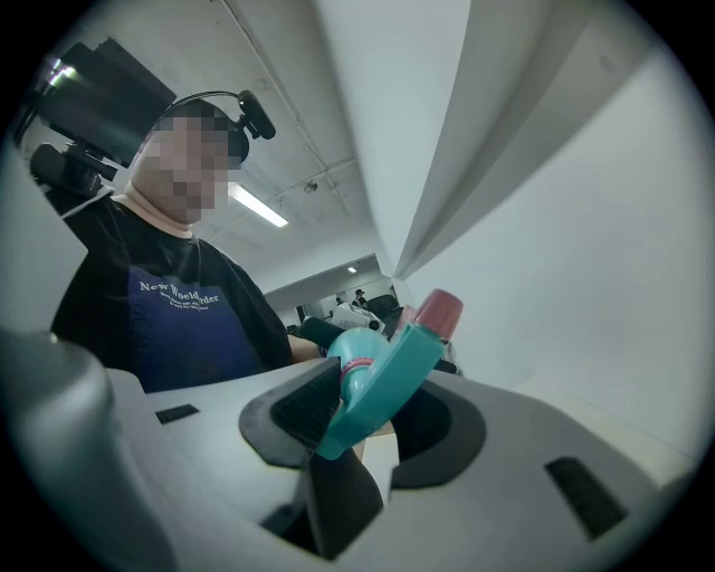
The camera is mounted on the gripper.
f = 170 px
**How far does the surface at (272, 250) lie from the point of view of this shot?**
4.005 m

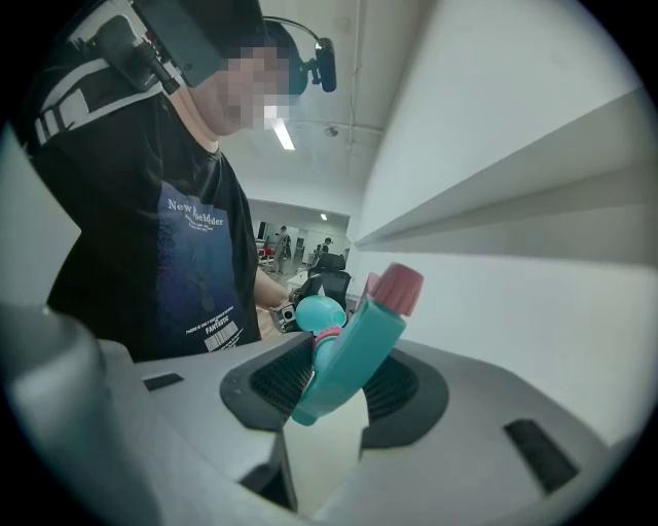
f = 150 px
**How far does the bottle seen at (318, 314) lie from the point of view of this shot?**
0.245 m

